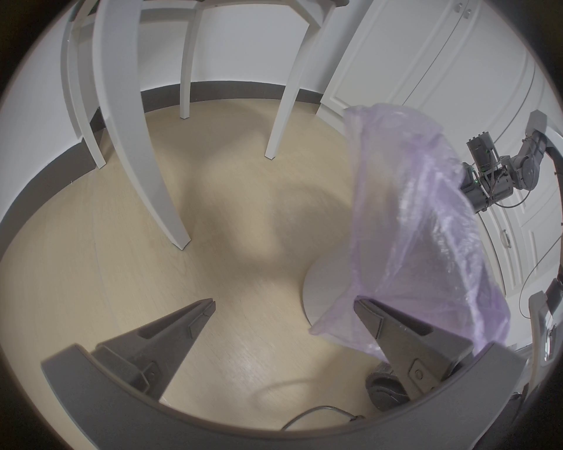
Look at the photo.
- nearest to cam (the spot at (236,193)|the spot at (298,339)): the spot at (298,339)
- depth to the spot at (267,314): 22.5 centimetres
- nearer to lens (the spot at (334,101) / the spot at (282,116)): the spot at (282,116)
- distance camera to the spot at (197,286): 21.2 centimetres
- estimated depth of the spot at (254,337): 20.1 centimetres
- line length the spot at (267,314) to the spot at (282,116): 42.2 centimetres
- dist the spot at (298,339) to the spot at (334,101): 101.4 centimetres
